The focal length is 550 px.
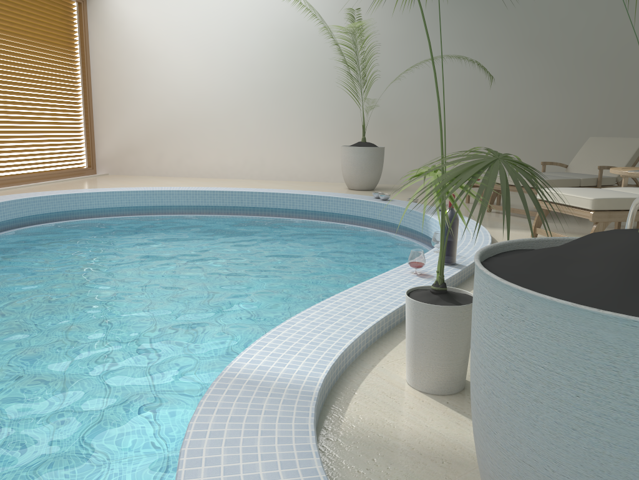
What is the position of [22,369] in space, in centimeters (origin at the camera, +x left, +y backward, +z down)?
(141, -262, 61)

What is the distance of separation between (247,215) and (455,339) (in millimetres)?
5705

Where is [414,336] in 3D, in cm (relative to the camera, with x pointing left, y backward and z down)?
(-33, -190, 33)

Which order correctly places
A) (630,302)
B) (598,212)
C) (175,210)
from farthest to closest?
1. (175,210)
2. (598,212)
3. (630,302)

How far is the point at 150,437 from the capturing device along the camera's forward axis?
2.07 metres

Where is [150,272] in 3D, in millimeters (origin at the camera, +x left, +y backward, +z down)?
(1344, -4406, 256)

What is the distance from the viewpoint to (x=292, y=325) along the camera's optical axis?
2.32m

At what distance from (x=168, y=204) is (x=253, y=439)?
605 cm

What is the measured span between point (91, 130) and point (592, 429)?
10219mm

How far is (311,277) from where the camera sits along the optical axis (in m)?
4.36

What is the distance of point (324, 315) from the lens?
8.03 feet

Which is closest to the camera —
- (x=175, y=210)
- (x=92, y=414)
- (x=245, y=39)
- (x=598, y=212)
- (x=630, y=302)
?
(x=630, y=302)

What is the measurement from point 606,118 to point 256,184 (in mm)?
5554

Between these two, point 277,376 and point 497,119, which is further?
point 497,119

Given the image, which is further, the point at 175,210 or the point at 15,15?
the point at 15,15

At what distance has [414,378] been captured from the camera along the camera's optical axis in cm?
194

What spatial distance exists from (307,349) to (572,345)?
135 centimetres

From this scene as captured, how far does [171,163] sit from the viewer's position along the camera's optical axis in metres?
9.75

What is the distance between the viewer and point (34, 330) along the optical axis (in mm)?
3109

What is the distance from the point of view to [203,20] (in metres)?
9.20

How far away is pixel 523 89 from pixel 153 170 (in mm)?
6348

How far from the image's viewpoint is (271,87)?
9.24m

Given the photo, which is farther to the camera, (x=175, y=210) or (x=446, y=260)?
(x=175, y=210)
